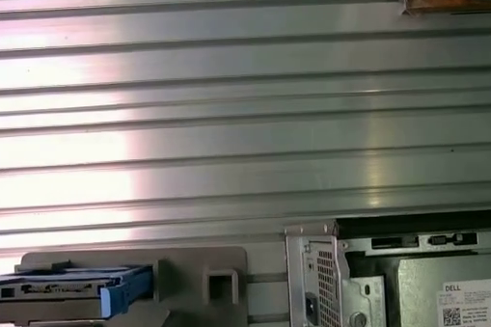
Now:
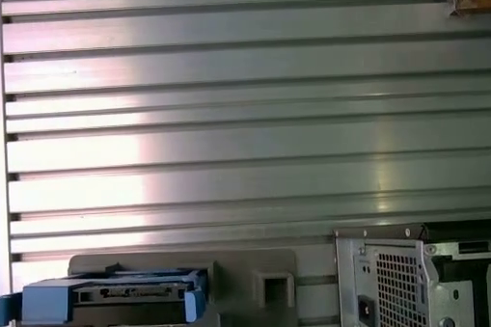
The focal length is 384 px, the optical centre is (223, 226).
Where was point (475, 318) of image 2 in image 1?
[386, 314]
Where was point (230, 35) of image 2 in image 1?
[182, 34]
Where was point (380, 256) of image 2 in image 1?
[319, 253]
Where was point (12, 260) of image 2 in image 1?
out of view
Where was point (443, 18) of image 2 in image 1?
[394, 17]
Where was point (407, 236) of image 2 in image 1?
[325, 232]
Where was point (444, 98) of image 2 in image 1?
[396, 97]
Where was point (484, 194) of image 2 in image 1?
[436, 192]
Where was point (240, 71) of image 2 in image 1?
[192, 70]
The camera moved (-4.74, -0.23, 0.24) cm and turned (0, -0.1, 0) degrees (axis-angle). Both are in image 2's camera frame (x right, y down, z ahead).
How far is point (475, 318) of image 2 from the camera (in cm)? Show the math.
Same point in image 1: (386, 314)
Lens distortion: small
Without the rotation = (386, 314) rotated by (0, 0.1, 0) degrees = (387, 314)
Shift in x = 387 − 475 = -88 px
Pixels from centre = 387 − 223 = 164 px
Depth = (focal length × move right − pixels from centre × move ahead) ÷ shift = (384 × (-4.74) − 164 × 0.24) ÷ (-88) = (-1820.16 − 39.36) ÷ (-88) = -1859.52 ÷ (-88) = 21.1 cm
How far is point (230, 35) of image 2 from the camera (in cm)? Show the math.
Same point in image 1: (182, 34)
Lens distortion: small
Without the rotation = (182, 34) rotated by (0, 0.1, 0) degrees = (183, 34)
Shift in x = 183 − 230 = -47 px
Pixels from centre = 183 − 223 = -40 px
Depth = (focal length × move right − pixels from centre × move ahead) ÷ shift = (384 × (-4.74) − (-40) × 0.24) ÷ (-47) = (-1820.16 − (-9.6)) ÷ (-47) = -1810.56 ÷ (-47) = 38.5 cm
